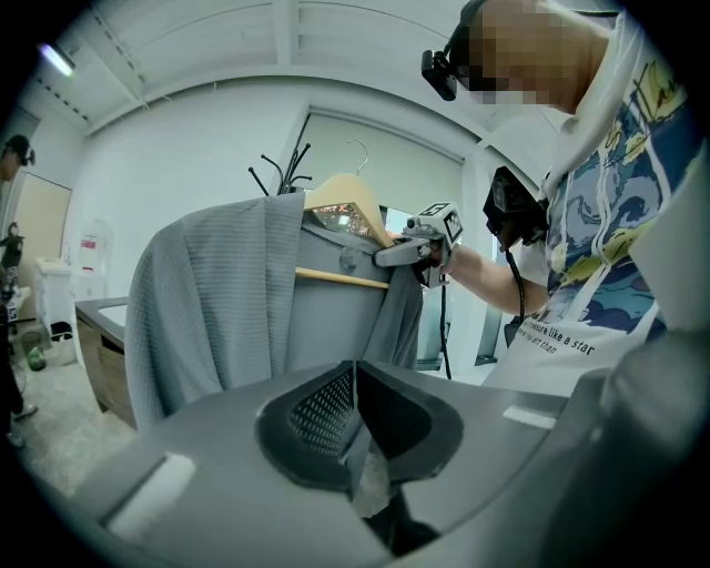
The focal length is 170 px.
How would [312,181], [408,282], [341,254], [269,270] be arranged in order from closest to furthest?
[269,270] → [341,254] → [408,282] → [312,181]

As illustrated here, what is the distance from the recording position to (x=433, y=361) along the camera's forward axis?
4.930 ft

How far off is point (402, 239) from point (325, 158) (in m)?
1.22

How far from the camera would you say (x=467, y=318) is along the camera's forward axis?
3.886 feet

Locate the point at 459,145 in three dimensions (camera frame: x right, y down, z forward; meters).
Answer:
(1.021, -1.340, 1.211)

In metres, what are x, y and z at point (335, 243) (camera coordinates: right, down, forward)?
(-0.029, -0.057, 0.241)

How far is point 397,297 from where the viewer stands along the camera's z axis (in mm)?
300

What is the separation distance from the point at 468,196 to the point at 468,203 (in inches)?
2.74

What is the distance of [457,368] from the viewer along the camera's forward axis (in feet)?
3.79

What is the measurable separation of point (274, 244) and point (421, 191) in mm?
1431

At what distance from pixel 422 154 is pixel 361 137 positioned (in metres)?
0.57

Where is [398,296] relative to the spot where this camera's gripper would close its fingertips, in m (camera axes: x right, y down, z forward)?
(0.071, -0.027, 0.191)

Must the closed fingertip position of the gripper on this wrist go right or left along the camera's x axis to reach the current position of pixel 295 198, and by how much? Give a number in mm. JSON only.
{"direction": "left", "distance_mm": 80}

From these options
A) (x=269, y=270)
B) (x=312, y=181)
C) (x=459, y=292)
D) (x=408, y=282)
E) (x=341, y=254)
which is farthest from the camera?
(x=459, y=292)

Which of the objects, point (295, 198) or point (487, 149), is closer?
point (295, 198)

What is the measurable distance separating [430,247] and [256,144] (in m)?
1.34

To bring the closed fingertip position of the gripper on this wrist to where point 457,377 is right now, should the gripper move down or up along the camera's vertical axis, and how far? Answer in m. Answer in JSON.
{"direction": "down", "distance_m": 0.734}

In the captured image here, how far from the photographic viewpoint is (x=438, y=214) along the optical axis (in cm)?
27.1

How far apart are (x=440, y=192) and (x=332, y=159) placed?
0.96 metres

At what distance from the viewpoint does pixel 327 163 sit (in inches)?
43.52

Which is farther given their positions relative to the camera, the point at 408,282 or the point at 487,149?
the point at 487,149

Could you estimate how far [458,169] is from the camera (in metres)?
1.33

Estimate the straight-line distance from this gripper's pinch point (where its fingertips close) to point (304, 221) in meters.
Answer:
0.18

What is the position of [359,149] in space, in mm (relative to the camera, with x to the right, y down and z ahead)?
(36, -1078, 1146)

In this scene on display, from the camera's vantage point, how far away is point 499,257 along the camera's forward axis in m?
1.64

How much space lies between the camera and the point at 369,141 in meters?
1.16

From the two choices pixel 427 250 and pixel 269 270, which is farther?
pixel 427 250
